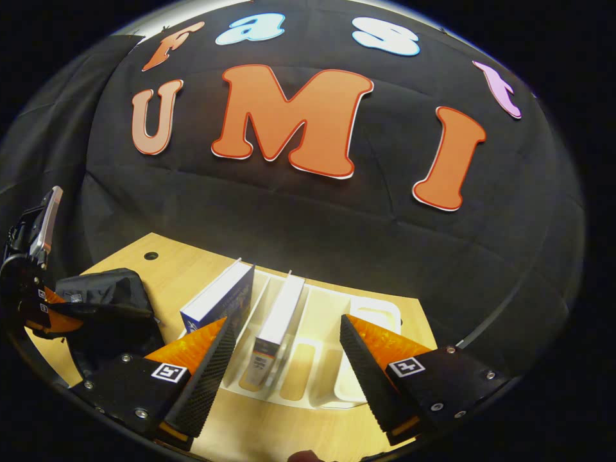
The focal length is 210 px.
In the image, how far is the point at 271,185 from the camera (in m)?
0.529

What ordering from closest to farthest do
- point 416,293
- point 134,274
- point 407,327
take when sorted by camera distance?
point 134,274 → point 407,327 → point 416,293

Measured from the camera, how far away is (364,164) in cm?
45.7

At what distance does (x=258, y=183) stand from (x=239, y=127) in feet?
0.598

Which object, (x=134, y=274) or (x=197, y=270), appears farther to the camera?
(x=197, y=270)

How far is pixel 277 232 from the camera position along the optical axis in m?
0.606

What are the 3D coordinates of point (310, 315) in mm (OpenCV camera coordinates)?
(11, 211, 426)

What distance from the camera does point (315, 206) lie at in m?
0.539

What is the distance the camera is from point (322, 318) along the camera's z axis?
42.1cm

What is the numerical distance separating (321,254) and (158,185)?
64.0 centimetres

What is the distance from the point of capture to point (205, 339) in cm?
9.9

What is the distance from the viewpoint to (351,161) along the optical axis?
1.505 feet

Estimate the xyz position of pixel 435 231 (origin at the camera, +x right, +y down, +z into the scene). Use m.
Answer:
(0.362, -0.002, 0.506)

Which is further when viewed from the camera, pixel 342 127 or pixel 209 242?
pixel 209 242

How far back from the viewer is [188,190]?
0.583 m

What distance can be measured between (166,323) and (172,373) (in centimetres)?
44.5

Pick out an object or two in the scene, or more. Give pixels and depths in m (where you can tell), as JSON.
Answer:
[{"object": "grey book", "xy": [278, 317], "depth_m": 0.237}, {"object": "dark wall", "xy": [317, 225], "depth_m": 0.568}, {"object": "bag", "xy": [112, 301]}, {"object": "blue book", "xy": [221, 294], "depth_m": 0.241}, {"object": "rack", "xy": [317, 359], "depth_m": 0.377}]

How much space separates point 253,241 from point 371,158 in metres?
0.447
